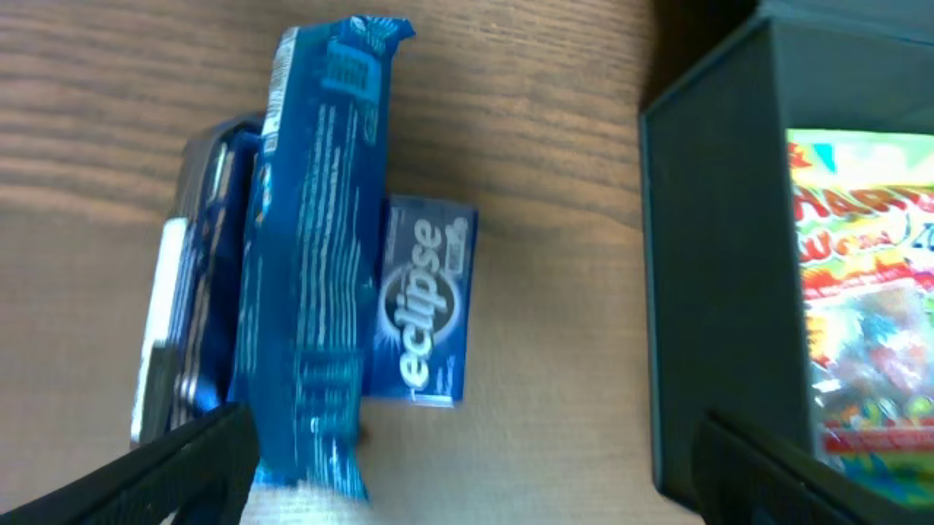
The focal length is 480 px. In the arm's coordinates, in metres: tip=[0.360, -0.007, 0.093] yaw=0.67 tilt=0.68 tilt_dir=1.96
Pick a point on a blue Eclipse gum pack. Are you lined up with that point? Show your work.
Blue Eclipse gum pack: at (429, 226)
Where the gripper would land if lowered vertically: (418, 394)
Error right in the picture ≈ 0.003 m
Error up in the picture ≈ 0.064 m
Picture right, in the arm's axes = (cos(yaw), sin(yaw)) = (cos(0.67), sin(0.67)) = (0.784, 0.621)
Picture up, in the arm's axes = (-sin(yaw), cos(yaw)) = (-0.621, 0.784)
Move = error right × picture right + error up × picture up = 0.003 × (0.784, 0.621) + 0.064 × (-0.621, 0.784) = (-0.037, 0.052) m
Target = tip + move = (0.360, -0.007) + (-0.037, 0.052) = (0.323, 0.045) m
Distance to move = √((-0.037)² + 0.052²) = 0.064 m
Lined up (within 0.02 m)? 0.064 ≥ 0.02, so no
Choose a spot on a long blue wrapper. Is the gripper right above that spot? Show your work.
Long blue wrapper: at (310, 290)
Where the gripper would land if lowered vertically: (418, 394)
Error right in the picture ≈ -0.038 m
Error up in the picture ≈ 0.035 m
Picture right, in the arm's axes = (cos(yaw), sin(yaw)) = (cos(0.67), sin(0.67)) = (0.784, 0.621)
Picture up, in the arm's axes = (-sin(yaw), cos(yaw)) = (-0.621, 0.784)
Move = error right × picture right + error up × picture up = -0.038 × (0.784, 0.621) + 0.035 × (-0.621, 0.784) = (-0.052, 0.004) m
Target = tip + move = (0.360, -0.007) + (-0.052, 0.004) = (0.308, -0.003) m
Distance to move = √((-0.052)² + 0.004²) = 0.052 m
Lined up (within 0.02 m)? 0.052 ≥ 0.02, so no
